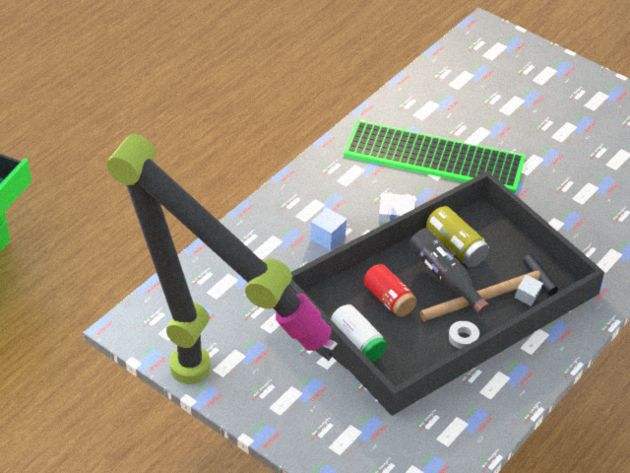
I want to know how far pixel column 332, row 89 is from the camera. Give it in meters. Leave out the unit. 4.88
Distance, the keyboard at column 432, row 155 to the cube at column 328, row 229 in meters? Leave out the unit. 0.40
Say the depth of pixel column 81, row 180. Give it in meters. Leave out the unit. 4.54
What's the z-distance of the cube at column 328, row 229 from the camera in meters? Leave out the unit. 3.31
For this photo, is pixel column 178, row 319 or the keyboard at column 432, row 155 closer to the camera? pixel column 178, row 319
Which is at a greater distance from the camera, pixel column 515, row 243 or pixel column 621, row 436? pixel column 621, row 436
Determine the additional camera distance of pixel column 190, row 79 over pixel column 605, row 235. Give it in meters. Leave out the unit. 1.50
